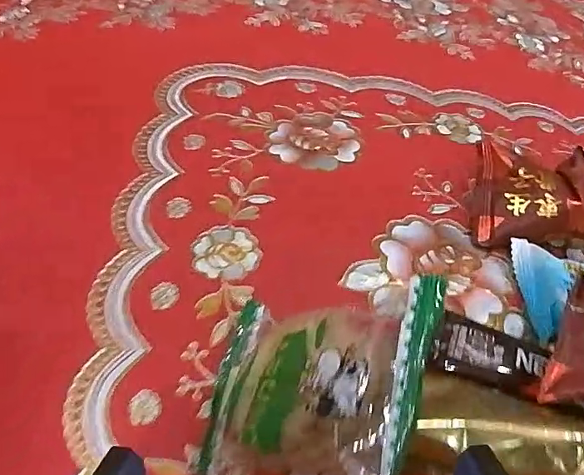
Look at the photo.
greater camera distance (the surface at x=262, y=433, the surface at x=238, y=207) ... The surface at x=238, y=207.
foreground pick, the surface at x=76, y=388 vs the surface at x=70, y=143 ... The surface at x=76, y=388.
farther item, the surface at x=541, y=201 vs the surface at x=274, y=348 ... The surface at x=541, y=201.
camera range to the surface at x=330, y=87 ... 0.29 m.
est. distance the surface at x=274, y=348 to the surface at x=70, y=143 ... 0.16 m.
